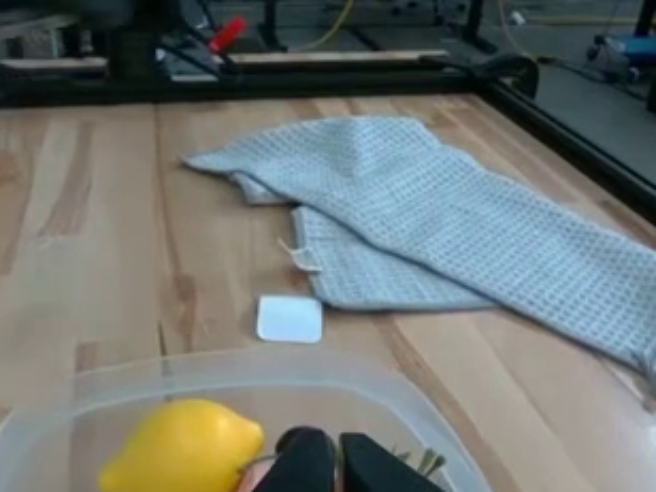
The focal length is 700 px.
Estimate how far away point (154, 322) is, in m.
0.390
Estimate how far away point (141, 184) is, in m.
0.546
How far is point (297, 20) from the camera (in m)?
4.730
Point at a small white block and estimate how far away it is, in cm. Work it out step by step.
Pixel: (290, 314)
Edges: (258, 319), (322, 319)
Span in pixels = 322 - 258 = 64 px
Real span: about 3.6 cm
Distance from the camera = focal length * real span / span in pixels = 700 * 3.6 / 64 = 39.4 cm
